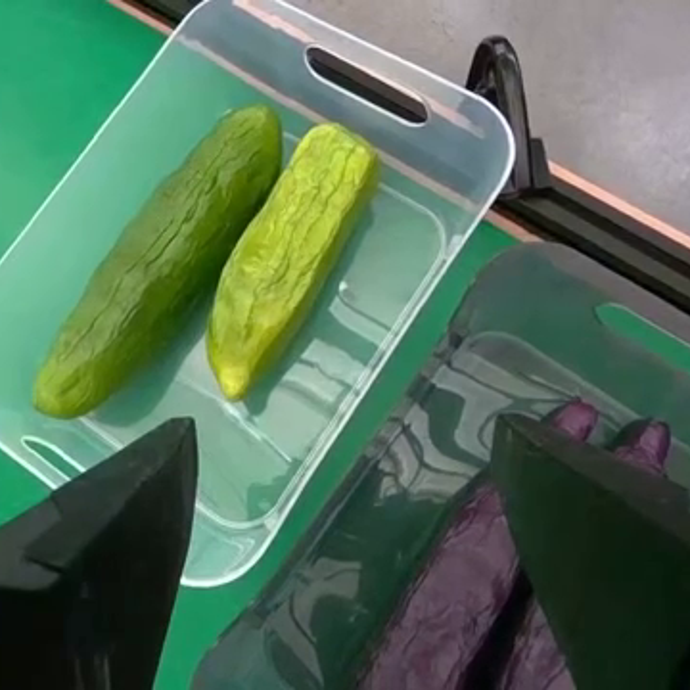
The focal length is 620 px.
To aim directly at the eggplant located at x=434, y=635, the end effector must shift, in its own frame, down.
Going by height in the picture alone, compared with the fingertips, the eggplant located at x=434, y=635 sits lower.
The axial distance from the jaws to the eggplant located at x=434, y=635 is 6.8cm.
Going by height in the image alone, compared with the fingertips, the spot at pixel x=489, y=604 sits lower.
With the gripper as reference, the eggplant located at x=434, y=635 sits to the right.
